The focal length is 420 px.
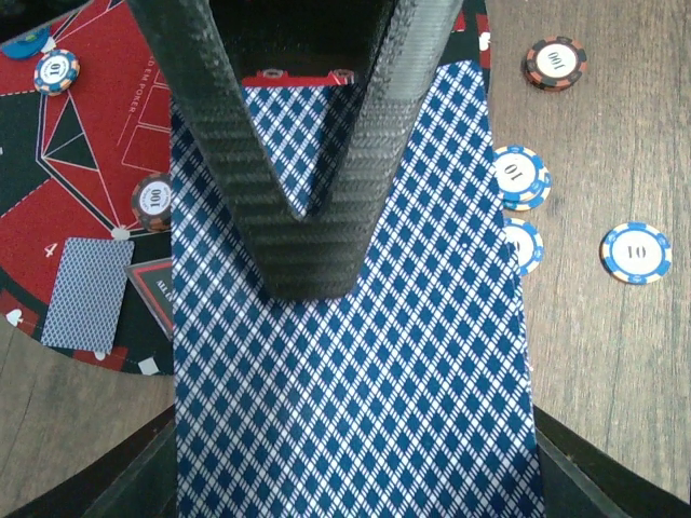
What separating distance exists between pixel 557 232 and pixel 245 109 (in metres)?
0.260

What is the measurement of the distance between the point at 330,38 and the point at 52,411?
0.340 metres

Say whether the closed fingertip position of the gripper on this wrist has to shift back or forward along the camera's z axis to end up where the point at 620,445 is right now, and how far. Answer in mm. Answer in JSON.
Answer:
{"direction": "forward", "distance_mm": 152}

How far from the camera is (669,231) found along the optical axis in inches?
10.50

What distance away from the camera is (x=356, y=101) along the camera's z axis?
83 millimetres

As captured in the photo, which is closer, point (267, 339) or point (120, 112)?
point (267, 339)

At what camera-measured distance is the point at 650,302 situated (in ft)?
0.854

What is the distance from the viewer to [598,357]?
0.259m

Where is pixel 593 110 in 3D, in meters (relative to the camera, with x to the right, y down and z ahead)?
(0.169, -0.106, 0.290)

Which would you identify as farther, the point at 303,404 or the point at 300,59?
the point at 300,59

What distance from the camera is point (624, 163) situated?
11.02 inches

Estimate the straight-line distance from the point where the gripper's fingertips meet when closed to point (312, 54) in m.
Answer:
0.091

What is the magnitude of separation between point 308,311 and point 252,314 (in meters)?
0.010

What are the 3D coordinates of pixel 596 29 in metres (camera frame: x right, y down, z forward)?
(0.178, -0.168, 0.302)

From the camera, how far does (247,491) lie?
71 millimetres

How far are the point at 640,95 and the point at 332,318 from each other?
1.045 ft

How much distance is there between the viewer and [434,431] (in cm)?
7.0

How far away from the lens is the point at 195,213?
7.8 centimetres

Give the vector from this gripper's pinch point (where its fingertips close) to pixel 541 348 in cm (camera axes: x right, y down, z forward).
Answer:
(12.0, 1.9, 17.0)

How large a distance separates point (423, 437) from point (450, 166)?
0.161 ft

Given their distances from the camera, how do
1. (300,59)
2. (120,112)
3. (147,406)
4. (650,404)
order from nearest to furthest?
(300,59)
(650,404)
(147,406)
(120,112)

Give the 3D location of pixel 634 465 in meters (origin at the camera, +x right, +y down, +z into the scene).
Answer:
(0.166, 0.119, 0.244)

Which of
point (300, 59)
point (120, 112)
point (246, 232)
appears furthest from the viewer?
point (120, 112)

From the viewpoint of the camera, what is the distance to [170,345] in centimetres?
30.3

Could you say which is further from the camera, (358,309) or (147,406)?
(147,406)

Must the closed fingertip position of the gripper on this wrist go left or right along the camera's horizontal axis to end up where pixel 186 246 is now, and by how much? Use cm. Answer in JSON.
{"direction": "left", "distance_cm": 3.0}

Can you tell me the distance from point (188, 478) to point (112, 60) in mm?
405
